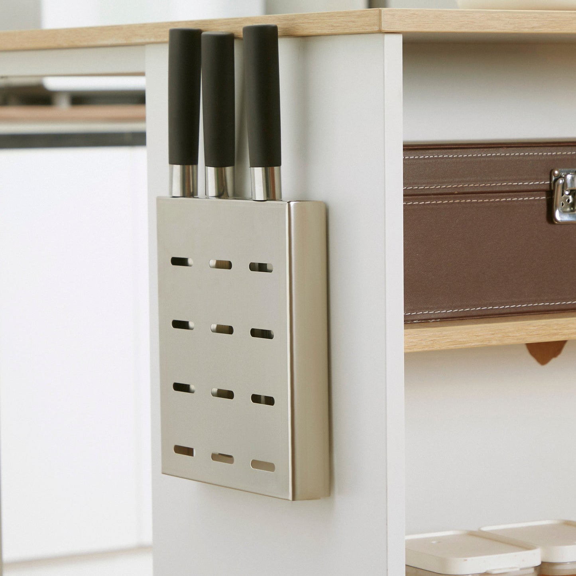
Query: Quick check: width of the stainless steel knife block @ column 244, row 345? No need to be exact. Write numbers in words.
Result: One hundred twenty-two millimetres
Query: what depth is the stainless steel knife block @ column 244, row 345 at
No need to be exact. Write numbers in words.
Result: Nine hundred seventy millimetres
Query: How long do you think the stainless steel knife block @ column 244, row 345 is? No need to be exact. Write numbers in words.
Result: Two hundred nineteen millimetres
